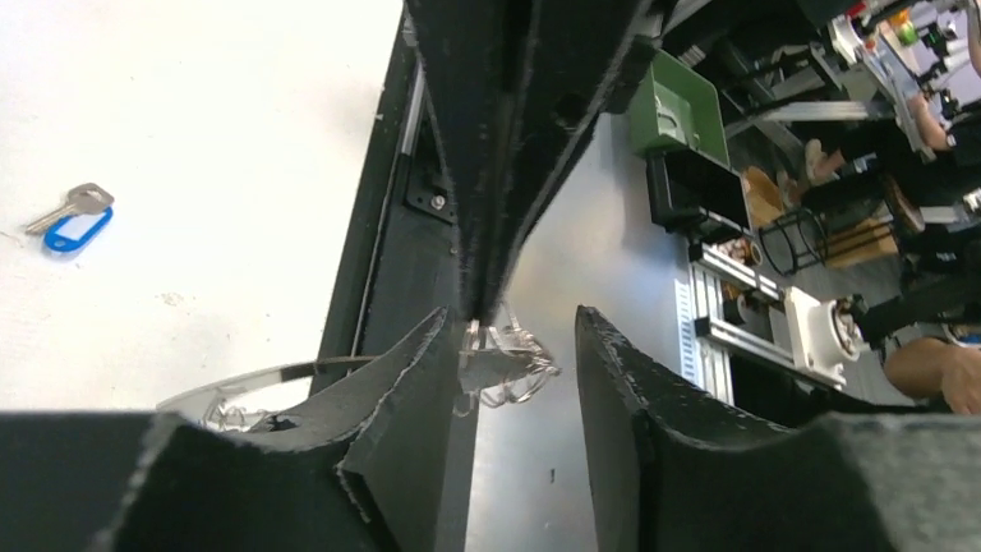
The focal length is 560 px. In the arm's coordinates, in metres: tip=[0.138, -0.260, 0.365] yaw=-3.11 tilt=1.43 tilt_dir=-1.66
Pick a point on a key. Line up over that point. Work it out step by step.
Key: pixel (87, 199)
Going straight down, the gripper lands at: (210, 462)
Error right in the picture ≈ -0.125 m
Error up in the picture ≈ 0.162 m
Picture right, in the arm's axes = (cos(yaw), sin(yaw)) = (cos(-3.11), sin(-3.11)) = (-1.000, -0.032)
Picture up, in the arm's axes = (-sin(yaw), cos(yaw)) = (0.032, -1.000)
Move = error right × picture right + error up × picture up = -0.125 × (-1.000, -0.032) + 0.162 × (0.032, -1.000) = (0.130, -0.158) m
Goal = tip + move = (0.138, -0.260) + (0.130, -0.158) = (0.268, -0.418) m
Distance to move = √(0.130² + (-0.158)²) = 0.205 m
Lined up before moving (within 0.02 m)? 0.205 ≥ 0.02, so no
